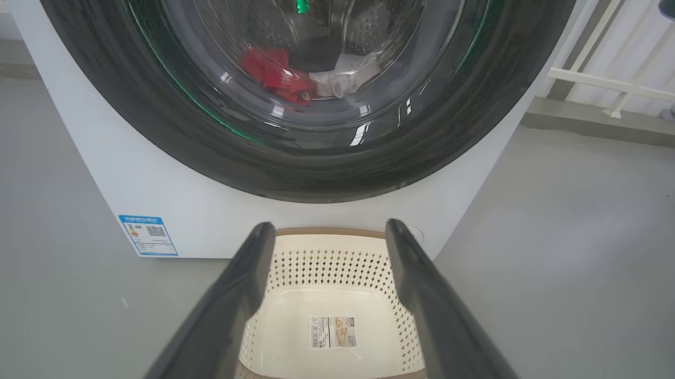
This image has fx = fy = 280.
From where this photo was taken, how far away is the clothes near (276, 75) in centimetres? Answer in JSON.
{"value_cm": 39.3}
Estimate how far from the lens point (588, 101) is. Give it in centimetres. Answer in JSON.
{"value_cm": 123.5}
Relative to the camera, is point (625, 174) farther off than point (351, 218)? Answer in JSON.
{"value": true}
How long would a straight line from point (625, 174) to the clothes near (276, 75) be in centimetres? Answer in JSON.
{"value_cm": 127.3}
depth of point (602, 37)
Give it in centimetres. Answer in JSON.
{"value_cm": 105.8}
